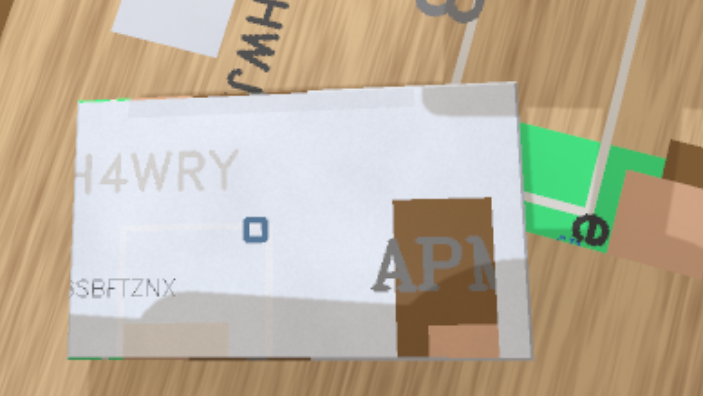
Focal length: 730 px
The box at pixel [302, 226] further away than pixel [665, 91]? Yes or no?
no
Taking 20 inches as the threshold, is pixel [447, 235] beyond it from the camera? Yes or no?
no
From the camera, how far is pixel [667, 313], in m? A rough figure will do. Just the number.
0.20
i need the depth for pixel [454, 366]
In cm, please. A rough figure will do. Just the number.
20
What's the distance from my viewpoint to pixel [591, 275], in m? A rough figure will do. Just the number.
0.21
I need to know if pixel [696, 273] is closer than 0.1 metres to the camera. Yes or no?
no
